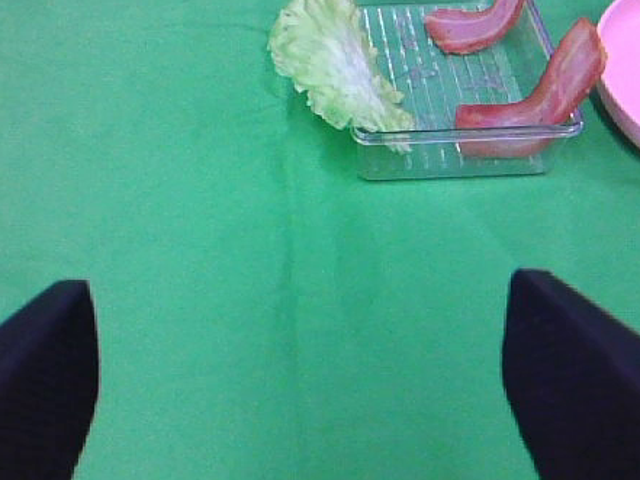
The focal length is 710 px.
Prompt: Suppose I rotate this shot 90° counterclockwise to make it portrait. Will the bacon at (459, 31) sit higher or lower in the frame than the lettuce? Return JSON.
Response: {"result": "higher"}

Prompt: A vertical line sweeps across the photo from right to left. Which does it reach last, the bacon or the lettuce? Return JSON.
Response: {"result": "the lettuce"}

